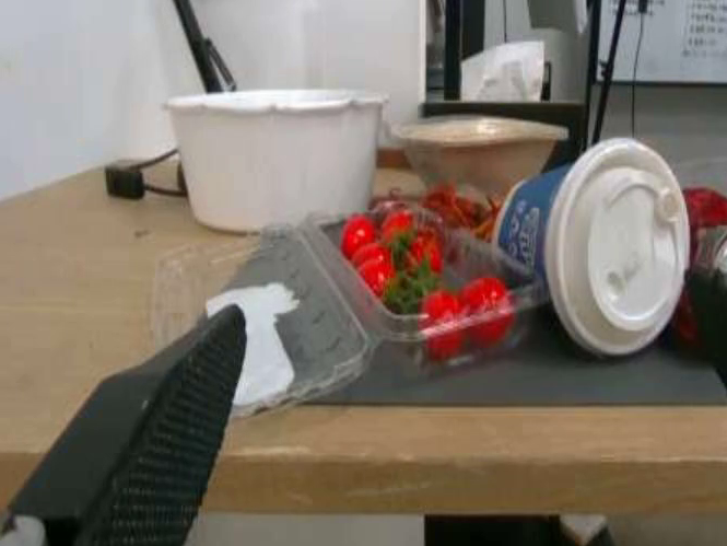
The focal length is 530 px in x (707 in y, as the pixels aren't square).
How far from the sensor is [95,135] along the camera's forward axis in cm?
89.2

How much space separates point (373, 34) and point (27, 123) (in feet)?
1.852

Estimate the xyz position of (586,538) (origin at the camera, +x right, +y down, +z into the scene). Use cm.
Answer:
(48.7, 43.4, 112.2)

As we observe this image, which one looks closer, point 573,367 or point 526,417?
point 526,417

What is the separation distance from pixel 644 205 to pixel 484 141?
0.214 metres

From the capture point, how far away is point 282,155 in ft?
1.559

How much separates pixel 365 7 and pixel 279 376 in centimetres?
58.7

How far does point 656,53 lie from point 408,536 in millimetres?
2273

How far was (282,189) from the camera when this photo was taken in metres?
0.486

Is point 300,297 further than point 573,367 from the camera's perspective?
Yes

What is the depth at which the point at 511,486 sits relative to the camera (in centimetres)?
21.8

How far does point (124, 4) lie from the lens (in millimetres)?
840

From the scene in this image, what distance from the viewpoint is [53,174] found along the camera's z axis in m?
0.912

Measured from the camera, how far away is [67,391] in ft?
0.918

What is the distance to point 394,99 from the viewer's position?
2.571ft

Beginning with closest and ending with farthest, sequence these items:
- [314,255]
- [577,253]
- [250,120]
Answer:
[577,253], [314,255], [250,120]

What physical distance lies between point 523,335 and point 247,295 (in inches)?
6.95

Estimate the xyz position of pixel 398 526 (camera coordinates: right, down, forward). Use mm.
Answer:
(71, 357, 1008)

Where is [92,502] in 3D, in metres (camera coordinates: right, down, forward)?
(-0.033, 0.022, 0.071)

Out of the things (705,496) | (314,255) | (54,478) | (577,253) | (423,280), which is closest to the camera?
(54,478)

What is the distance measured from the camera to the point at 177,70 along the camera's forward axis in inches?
33.74

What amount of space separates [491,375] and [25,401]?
0.227 m
